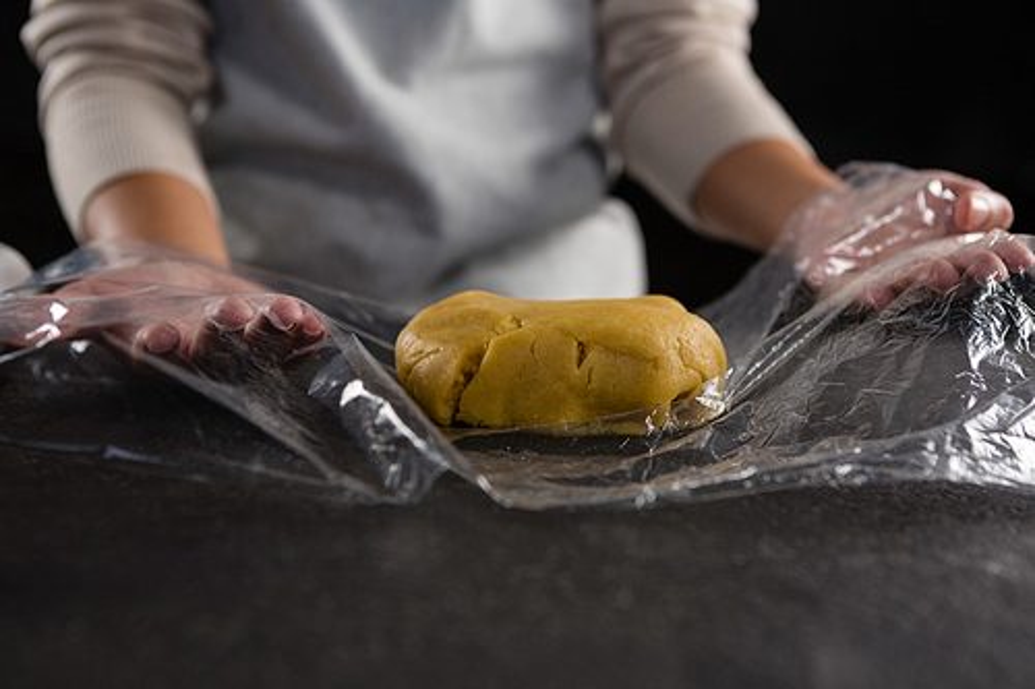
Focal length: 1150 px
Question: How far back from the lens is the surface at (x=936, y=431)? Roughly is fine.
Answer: The camera is 0.44 m from the surface at (x=936, y=431).

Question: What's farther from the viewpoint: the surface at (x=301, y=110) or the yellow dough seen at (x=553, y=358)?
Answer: I'd go with the surface at (x=301, y=110).

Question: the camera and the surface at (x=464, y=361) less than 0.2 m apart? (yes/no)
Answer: no

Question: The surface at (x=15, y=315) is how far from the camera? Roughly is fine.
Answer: Around 0.49 m.

